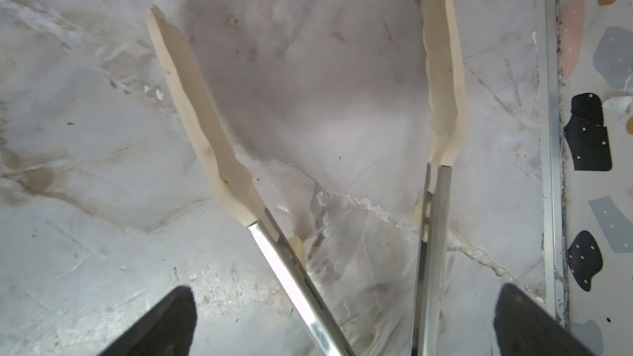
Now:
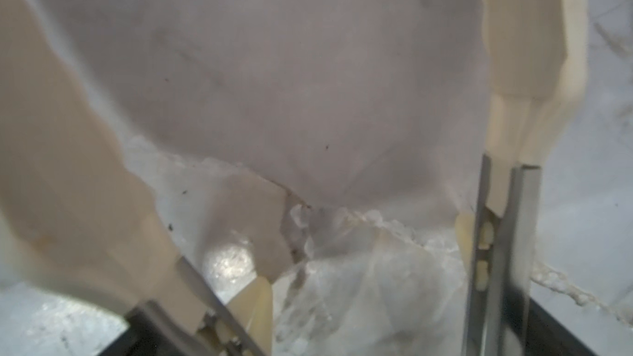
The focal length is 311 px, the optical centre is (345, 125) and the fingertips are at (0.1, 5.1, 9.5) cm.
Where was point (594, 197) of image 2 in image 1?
[503, 201]
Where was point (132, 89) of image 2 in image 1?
[238, 119]
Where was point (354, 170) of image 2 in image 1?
[355, 173]
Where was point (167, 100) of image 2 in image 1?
[256, 125]
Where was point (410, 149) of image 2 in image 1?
[388, 162]
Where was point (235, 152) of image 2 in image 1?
[289, 157]
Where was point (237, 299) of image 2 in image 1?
[290, 240]
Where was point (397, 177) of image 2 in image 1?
[380, 179]
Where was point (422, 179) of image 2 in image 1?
[395, 181]
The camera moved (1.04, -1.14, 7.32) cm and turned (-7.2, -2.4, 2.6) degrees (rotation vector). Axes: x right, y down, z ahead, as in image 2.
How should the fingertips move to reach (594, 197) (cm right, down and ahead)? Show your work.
In image 1: (503, 201)
Lens distortion: small
Without the rotation = (503, 201) rotated by (7.2, 2.4, -2.6) degrees = (519, 154)
Shift in x = 519 - 594 = -75 px
Pixels from centre = 519 - 345 = 174 px
Depth = (focal length · move right - pixels from centre · move ahead) / shift = (311 · 1.04 - 174 · 7.32) / (-75) = (323.44 - 1273.68) / (-75) = -950.24 / (-75) = 12.7 cm
Right of the camera = (x - centre x) · depth / focal length = (594 - 345) · 12.7 / 311 = 10.2 cm
Down from the camera = (y - centre y) · depth / focal length = (197 - 125) · 12.7 / 311 = 2.9 cm
From the fingertips = (right, down, depth) - fingertips = (10.2, 2.9, 12.7) - (0.1, 5.1, 9.5) = (10.1, -2.2, 3.2) cm
Between the fingers? no
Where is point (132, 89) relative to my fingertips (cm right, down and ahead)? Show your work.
In image 1: (238, 119)
Lens distortion: small
Without the rotation = (238, 119) rotated by (7.2, 2.4, -2.6) degrees = (250, 85)
Shift in x = 250 - 132 = 118 px
Pixels from centre = 250 - 345 = -95 px
Depth = (focal length · move right - pixels from centre · move ahead) / shift = (311 · 1.04 - (-95) · 7.32) / 118 = (323.44 - (-695.4)) / 118 = 1018.84 / 118 = 8.6 cm
Right of the camera = (x - centre x) · depth / focal length = (132 - 345) · 8.6 / 311 = -5.9 cm
Down from the camera = (y - centre y) · depth / focal length = (89 - 125) · 8.6 / 311 = -1.0 cm
From the fingertips = (right, down, depth) - fingertips = (-5.9, -1.0, 8.6) - (0.1, 5.1, 9.5) = (-6.0, -6.1, -0.9) cm
Between the fingers? no
